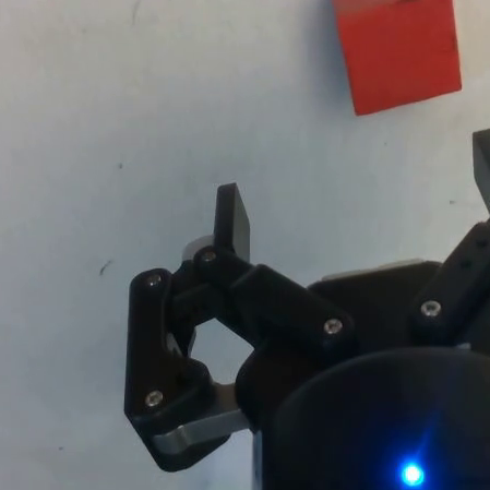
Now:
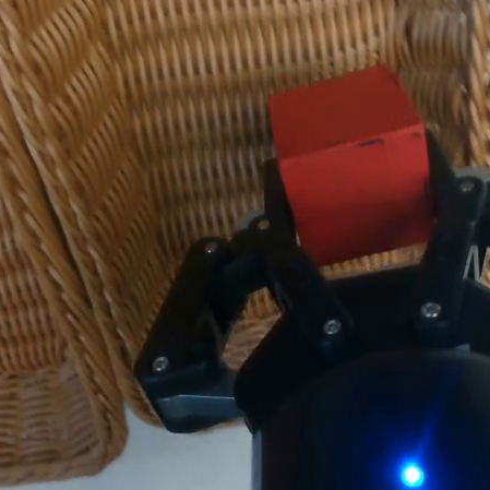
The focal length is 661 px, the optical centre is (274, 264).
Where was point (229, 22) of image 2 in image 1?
out of view
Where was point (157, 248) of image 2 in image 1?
out of view
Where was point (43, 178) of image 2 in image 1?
out of view
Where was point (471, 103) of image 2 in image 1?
out of view
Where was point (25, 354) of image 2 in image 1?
out of view
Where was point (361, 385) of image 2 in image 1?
on the gripper
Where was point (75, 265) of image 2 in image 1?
out of view
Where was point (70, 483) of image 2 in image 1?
out of view
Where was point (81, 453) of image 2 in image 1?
out of view
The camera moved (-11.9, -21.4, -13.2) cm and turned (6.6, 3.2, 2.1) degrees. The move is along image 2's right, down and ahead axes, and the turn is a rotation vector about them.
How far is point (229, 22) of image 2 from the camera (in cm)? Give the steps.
Same point in image 1: out of view, so can't triangulate
Depth by eye ≈ 28.8 cm
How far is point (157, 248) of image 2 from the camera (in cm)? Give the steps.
Same point in image 1: out of view, so can't triangulate
Depth by eye ≈ 33.7 cm
